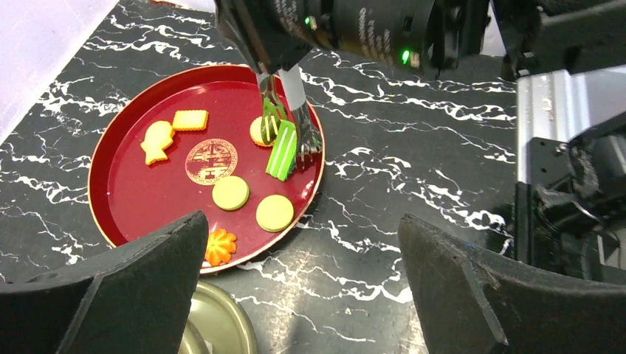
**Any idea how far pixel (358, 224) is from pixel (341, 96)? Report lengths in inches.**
7.7 inches

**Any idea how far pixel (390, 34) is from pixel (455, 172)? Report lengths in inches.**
12.5 inches

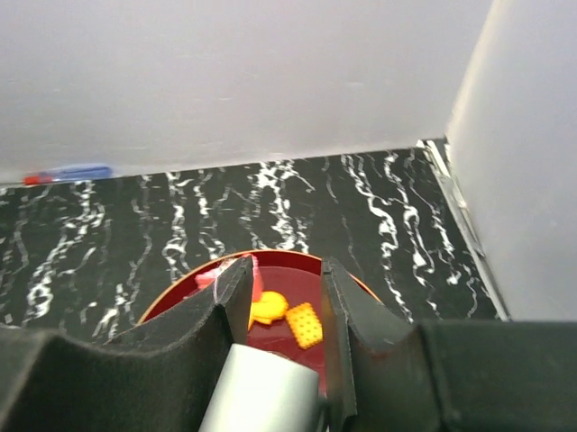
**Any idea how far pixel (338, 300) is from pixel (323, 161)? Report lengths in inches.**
20.1 inches

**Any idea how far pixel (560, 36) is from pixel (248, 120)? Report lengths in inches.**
14.6 inches

